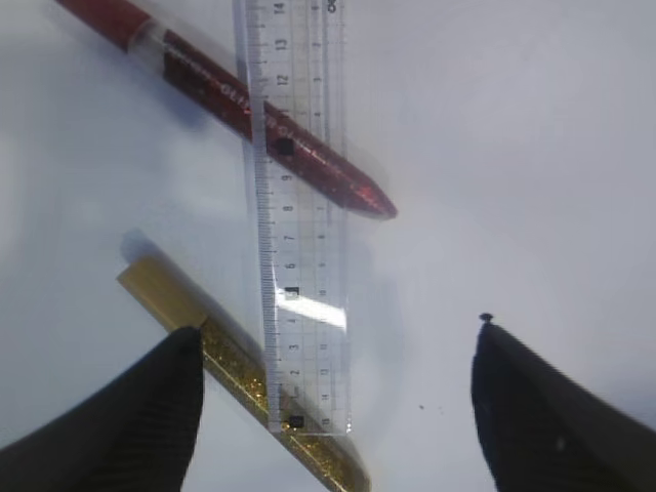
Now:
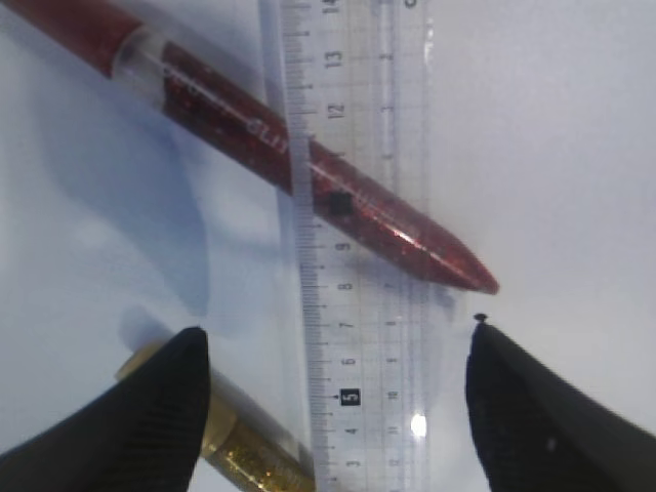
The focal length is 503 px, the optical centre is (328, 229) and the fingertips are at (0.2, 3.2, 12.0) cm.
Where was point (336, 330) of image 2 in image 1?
[282, 241]
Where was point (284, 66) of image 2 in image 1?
[247, 48]
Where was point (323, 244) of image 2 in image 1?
[273, 176]
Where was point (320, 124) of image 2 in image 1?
[271, 89]
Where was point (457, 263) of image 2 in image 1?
[368, 195]
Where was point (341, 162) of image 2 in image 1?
[286, 116]
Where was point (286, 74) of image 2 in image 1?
[248, 53]
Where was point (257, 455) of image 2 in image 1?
[223, 344]
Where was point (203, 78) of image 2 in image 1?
[191, 54]
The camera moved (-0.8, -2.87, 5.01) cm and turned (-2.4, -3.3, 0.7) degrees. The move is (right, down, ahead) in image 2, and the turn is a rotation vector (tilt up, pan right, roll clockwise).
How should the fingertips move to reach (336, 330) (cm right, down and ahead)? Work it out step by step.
In image 1: (282, 241)
Lens distortion: small
With the camera's turn undone = (282, 241) rotated by (2.4, 3.3, -0.7) degrees = (311, 220)
Disparity in y = 220 - 330 = -110 px
Pixels from centre = 220 - 229 = -9 px
Depth = (focal length * move down - pixels from centre * move ahead) / disparity = (503 * (-2.87) - (-9) * 5.01) / (-110) = (-1443.61 - (-45.09)) / (-110) = -1398.52 / (-110) = 12.7 cm
Right of the camera = (x - centre x) * depth / focal length = (336 - 328) * 12.7 / 503 = 0.2 cm
Down from the camera = (y - centre y) * depth / focal length = (330 - 229) * 12.7 / 503 = 2.6 cm
Offset = (right, down, depth) - fingertips = (0.2, 2.6, 12.7) - (0.2, 3.2, 12.0) = (0.0, -0.6, 0.7) cm
Between the fingers? maybe
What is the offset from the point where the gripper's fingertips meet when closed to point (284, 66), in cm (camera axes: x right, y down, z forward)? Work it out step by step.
In image 1: (247, 48)
Lens distortion: small
With the camera's turn undone = (247, 48) rotated by (2.4, 3.3, -0.7) degrees = (273, 26)
Disparity in y = 26 - 66 = -40 px
Pixels from centre = 26 - 229 = -203 px
Depth = (focal length * move down - pixels from centre * move ahead) / disparity = (503 * (-2.87) - (-203) * 5.01) / (-40) = (-1443.61 - (-1017.03)) / (-40) = -426.58 / (-40) = 10.7 cm
Right of the camera = (x - centre x) * depth / focal length = (284 - 328) * 10.7 / 503 = -0.9 cm
Down from the camera = (y - centre y) * depth / focal length = (66 - 229) * 10.7 / 503 = -3.5 cm
Offset = (right, down, depth) - fingertips = (-0.9, -3.5, 10.7) - (0.2, 3.2, 12.0) = (-1.1, -6.7, -1.3) cm
Between the fingers? no
